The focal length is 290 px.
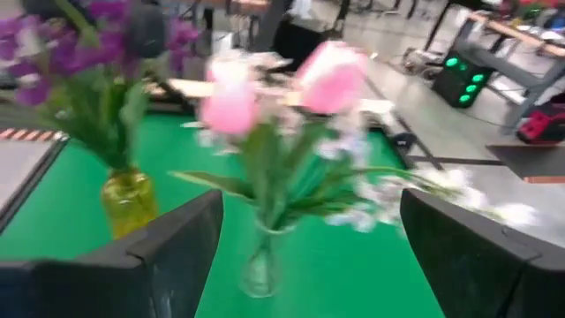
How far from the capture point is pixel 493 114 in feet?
11.525

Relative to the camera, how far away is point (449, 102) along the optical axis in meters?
3.664

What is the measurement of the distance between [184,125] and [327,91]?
56.2 centimetres

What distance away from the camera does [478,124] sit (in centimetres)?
322.7

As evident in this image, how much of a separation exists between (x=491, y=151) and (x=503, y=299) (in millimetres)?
3368

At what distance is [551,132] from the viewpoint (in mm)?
3024

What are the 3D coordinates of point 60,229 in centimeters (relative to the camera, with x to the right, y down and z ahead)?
(-33.6, 11.0, 43.2)

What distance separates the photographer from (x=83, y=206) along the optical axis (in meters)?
0.470

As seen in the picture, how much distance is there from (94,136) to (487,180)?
2.808 m

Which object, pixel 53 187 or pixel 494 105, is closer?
pixel 53 187

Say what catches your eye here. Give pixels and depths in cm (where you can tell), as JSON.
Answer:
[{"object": "clear vase", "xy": [260, 266]}, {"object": "purple blooms", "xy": [62, 44], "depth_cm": 24.3}, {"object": "yellow vase", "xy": [129, 202]}, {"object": "pink tulips", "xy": [331, 74], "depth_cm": 17.9}]

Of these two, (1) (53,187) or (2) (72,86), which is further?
(1) (53,187)

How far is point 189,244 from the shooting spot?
3.03 inches

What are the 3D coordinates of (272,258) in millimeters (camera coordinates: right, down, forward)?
(-11, 127, 358)

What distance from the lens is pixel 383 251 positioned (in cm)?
49.3

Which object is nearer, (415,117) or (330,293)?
(330,293)

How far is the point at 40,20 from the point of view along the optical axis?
0.768ft

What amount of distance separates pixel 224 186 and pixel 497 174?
2.914m
